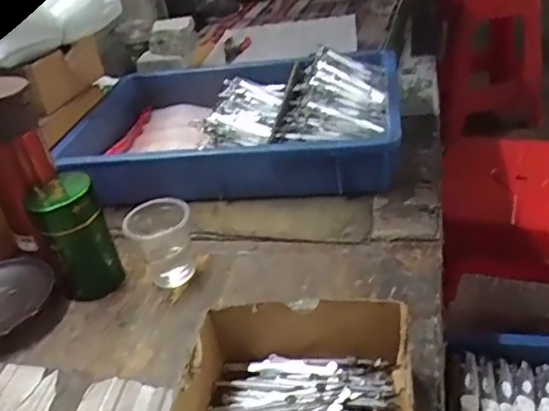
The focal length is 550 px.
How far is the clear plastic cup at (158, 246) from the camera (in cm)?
58.0
